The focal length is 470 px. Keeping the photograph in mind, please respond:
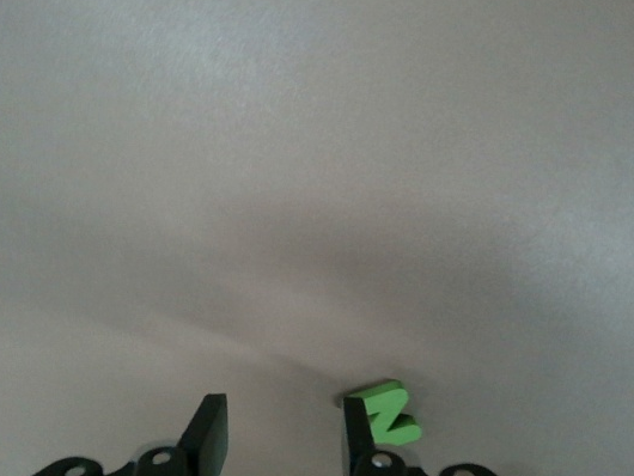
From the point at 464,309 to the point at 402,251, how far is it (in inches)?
1.62

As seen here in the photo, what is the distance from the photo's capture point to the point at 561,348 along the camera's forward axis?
8.69 inches

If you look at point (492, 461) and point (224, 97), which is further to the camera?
point (492, 461)

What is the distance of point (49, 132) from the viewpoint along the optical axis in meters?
0.201

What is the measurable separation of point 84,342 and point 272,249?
0.102 m

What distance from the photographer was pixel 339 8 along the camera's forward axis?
0.636 feet

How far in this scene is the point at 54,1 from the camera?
0.630 feet

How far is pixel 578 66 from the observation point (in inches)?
7.81

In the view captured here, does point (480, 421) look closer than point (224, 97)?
No

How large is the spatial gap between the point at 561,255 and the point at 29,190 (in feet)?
0.791

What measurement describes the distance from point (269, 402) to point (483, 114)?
16.6 cm

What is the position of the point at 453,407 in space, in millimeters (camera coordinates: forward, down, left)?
(225, 84, -68)

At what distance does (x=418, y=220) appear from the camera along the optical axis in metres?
0.209

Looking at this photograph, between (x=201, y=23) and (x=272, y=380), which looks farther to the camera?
(x=272, y=380)

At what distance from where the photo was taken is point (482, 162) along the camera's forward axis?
0.205 metres

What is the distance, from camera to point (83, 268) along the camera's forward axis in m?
0.212

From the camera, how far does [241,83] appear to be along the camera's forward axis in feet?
0.650

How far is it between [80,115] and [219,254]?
8.4 centimetres

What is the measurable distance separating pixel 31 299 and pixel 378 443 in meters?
0.179

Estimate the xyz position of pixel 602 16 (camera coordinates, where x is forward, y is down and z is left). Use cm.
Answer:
(19.5, -9.1, -11.7)

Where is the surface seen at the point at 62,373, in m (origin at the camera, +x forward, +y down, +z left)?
(0.221, 0.066, 0.124)
